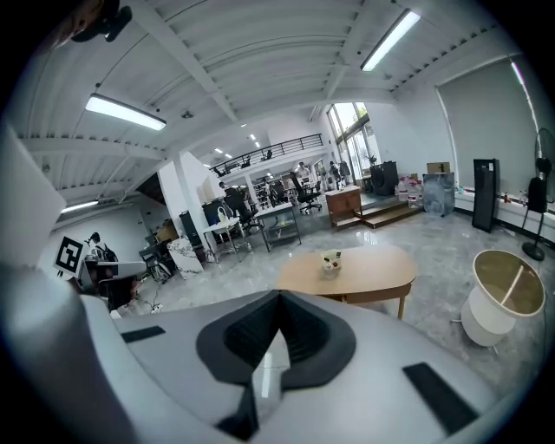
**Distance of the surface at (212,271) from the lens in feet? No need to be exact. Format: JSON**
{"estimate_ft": 8}

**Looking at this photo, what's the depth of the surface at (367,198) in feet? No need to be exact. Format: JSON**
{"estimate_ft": 10}

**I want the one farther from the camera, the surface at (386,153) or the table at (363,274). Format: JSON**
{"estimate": "surface at (386,153)"}

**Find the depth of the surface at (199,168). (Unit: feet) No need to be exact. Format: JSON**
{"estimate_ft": 14}

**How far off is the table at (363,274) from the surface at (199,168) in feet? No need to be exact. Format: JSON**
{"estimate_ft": 18}

